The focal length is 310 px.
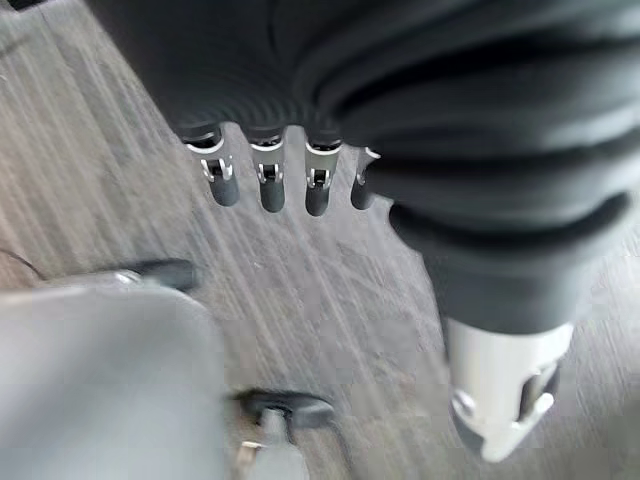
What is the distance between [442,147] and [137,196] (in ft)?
2.05

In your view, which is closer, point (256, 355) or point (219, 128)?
point (219, 128)

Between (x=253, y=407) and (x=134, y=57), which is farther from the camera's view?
(x=253, y=407)

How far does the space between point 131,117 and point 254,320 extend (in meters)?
0.43

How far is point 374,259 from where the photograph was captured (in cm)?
67.7

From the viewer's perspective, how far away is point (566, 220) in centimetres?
6.3

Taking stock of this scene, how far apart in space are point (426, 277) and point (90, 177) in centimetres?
68.4

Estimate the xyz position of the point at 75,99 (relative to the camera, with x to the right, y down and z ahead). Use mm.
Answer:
(-427, -269, 533)

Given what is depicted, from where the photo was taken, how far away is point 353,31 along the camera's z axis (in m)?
0.05

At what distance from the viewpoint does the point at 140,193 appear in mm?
566

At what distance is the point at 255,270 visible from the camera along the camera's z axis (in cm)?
62.0

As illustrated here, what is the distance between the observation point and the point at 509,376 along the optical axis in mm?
92

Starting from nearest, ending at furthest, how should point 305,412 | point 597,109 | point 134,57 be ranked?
point 597,109, point 134,57, point 305,412

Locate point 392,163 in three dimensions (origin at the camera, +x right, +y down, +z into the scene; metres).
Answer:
(0.016, -0.022, 0.074)

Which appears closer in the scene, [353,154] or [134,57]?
[134,57]

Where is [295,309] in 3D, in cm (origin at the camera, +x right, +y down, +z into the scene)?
(-6.4, 10.7, 64.4)

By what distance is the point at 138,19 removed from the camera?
0.209 ft

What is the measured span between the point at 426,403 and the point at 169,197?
70.5 cm

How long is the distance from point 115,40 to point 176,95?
16 mm

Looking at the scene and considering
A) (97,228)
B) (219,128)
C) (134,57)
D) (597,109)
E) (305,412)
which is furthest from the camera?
(305,412)

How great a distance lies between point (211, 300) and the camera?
0.60 m

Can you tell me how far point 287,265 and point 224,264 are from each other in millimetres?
121

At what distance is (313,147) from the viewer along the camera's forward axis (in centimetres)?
14.3
